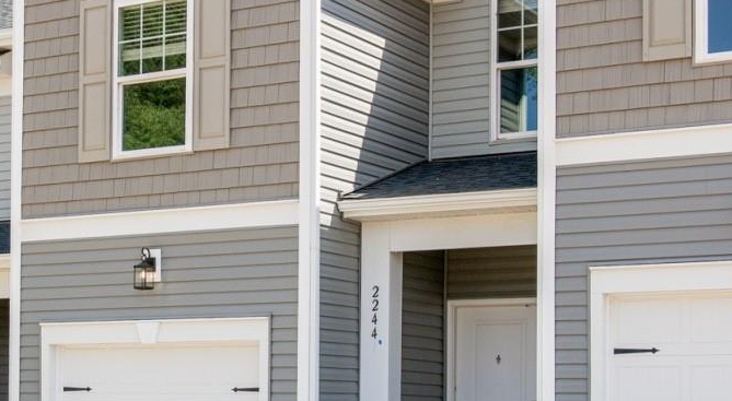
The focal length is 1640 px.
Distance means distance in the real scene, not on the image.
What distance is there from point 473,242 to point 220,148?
96.6 inches

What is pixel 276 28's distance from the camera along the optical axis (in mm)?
14870

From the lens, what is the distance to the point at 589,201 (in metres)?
13.2

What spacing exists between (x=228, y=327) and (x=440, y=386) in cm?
271

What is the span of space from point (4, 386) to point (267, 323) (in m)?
5.81

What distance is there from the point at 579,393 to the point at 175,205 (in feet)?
14.2

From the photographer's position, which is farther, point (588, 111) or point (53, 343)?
point (53, 343)

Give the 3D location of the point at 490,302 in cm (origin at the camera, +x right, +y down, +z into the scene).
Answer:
(123, 101, 1662)

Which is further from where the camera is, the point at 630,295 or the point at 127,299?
the point at 127,299

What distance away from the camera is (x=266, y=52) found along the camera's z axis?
14.9 meters

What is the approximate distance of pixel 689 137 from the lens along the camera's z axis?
12.9 m

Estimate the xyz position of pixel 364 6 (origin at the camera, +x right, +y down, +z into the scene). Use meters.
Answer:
(-0.01, -1.85, 15.61)

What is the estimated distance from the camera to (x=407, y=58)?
16.4 metres

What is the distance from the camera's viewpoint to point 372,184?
15.6 m

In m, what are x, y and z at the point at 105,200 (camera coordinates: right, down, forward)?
(-2.51, 0.00, 15.69)

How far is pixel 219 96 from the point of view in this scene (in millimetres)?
15103

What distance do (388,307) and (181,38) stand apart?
10.5 ft

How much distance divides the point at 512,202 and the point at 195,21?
3469mm

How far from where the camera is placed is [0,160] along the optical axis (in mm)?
19327

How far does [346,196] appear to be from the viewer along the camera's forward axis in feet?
49.4
